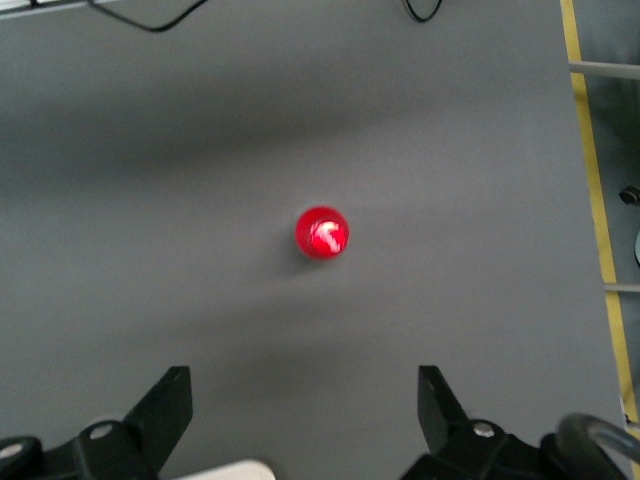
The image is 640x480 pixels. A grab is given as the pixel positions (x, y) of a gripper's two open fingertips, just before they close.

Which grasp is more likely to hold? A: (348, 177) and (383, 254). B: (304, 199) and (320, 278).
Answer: B

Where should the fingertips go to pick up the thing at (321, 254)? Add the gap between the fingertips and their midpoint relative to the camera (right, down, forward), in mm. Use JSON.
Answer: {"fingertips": [[304, 268], [346, 206]], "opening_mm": 61, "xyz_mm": [1, -3, 314]}

